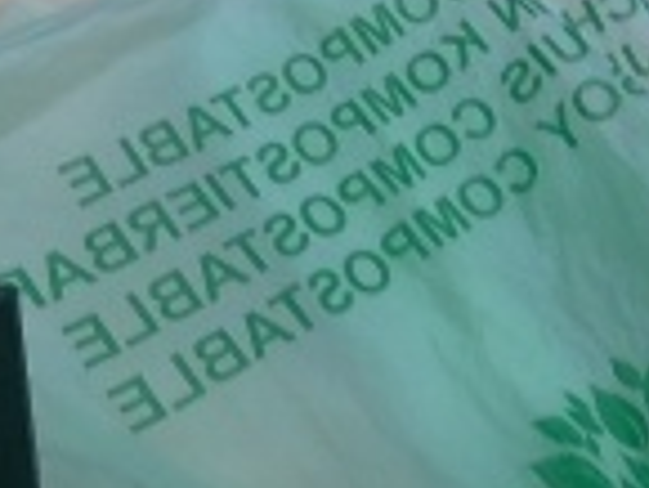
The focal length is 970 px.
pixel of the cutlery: can't see any cutlery
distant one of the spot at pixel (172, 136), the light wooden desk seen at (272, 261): not in the image
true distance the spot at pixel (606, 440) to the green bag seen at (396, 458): 3.3cm
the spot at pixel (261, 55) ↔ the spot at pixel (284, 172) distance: 2.4cm
